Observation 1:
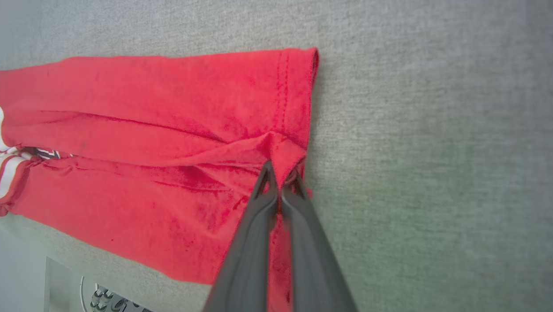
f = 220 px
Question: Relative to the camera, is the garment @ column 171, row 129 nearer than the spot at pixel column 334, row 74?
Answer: no

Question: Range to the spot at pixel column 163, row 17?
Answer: approx. 14.4 centimeters

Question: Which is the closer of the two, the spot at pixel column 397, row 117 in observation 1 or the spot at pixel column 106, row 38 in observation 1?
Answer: the spot at pixel column 397, row 117 in observation 1

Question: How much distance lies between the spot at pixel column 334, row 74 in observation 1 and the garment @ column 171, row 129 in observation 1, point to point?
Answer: approx. 10.3 centimeters

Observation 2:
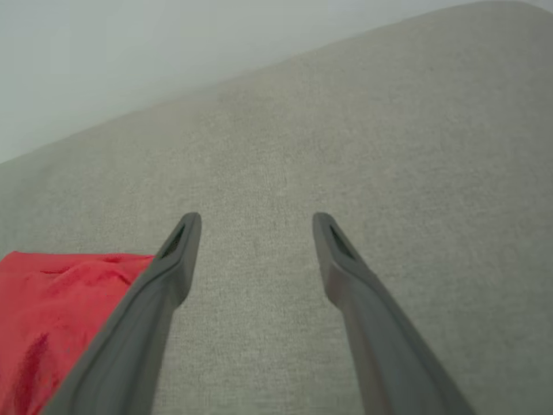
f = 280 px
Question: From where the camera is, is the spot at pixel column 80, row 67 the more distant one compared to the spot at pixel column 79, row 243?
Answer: yes

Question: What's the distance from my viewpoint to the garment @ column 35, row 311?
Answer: approx. 20.3 centimeters

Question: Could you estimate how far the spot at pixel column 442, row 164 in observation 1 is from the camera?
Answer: approx. 8.7 centimeters

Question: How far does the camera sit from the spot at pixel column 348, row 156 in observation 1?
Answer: approx. 10.0 centimeters

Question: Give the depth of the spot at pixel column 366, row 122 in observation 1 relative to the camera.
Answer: approx. 9.7 centimeters

